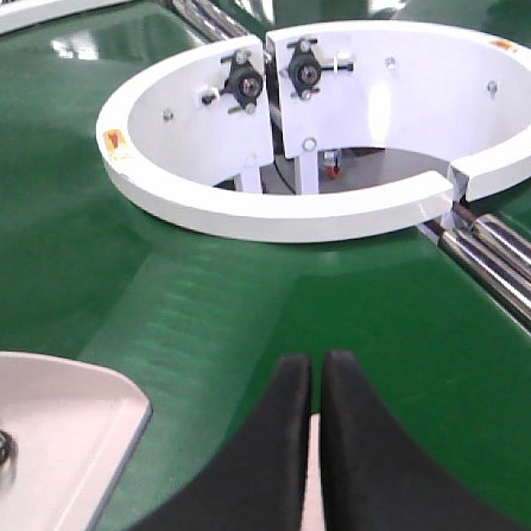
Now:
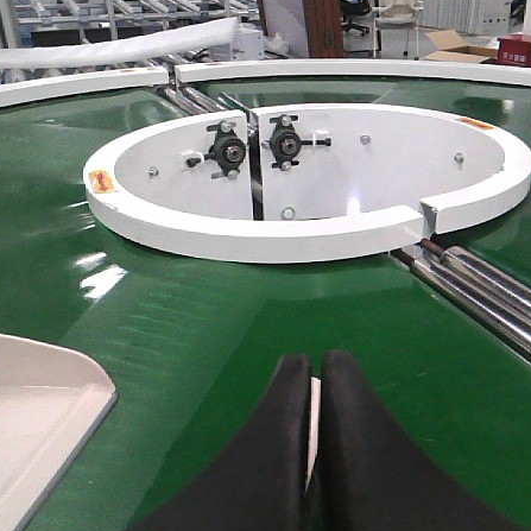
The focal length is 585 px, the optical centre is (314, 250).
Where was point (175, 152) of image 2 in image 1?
[189, 91]
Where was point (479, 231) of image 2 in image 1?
[513, 192]
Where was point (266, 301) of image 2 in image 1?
[292, 289]
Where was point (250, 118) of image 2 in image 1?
[266, 44]
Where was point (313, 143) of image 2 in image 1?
[334, 68]
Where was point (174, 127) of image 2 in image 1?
[185, 63]
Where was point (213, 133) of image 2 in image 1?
[227, 65]
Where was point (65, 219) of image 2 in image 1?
[83, 183]
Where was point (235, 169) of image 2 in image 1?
[253, 102]
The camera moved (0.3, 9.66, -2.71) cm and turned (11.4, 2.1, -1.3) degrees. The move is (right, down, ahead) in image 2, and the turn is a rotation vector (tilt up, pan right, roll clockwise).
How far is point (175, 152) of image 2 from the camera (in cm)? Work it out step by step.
Match in image 1: (189, 91)
Lens distortion: small
Without the rotation = (189, 91) rotated by (-11.4, -2.1, 1.3) degrees = (173, 207)
Shift in y = 207 - 152 = 55 px
Pixels from centre = 207 - 250 = -43 px
Depth = (focal length × move down - pixels from centre × move ahead) / shift = (585 × 9.66 - (-43) × (-2.71)) / 55 = (5651.1 - 116.53) / 55 = 5534.57 / 55 = 100.6 cm
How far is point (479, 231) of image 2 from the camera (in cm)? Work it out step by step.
Match in image 1: (513, 192)
Lens distortion: small
Without the rotation = (513, 192) rotated by (-11.4, -2.1, 1.3) degrees = (489, 313)
Shift in y = 313 - 231 = 82 px
Pixels from centre = 313 - 250 = 63 px
Depth = (focal length × move down - pixels from centre × move ahead) / shift = (585 × 9.66 - 63 × (-2.71)) / 82 = (5651.1 - (-170.73)) / 82 = 5821.83 / 82 = 71.0 cm
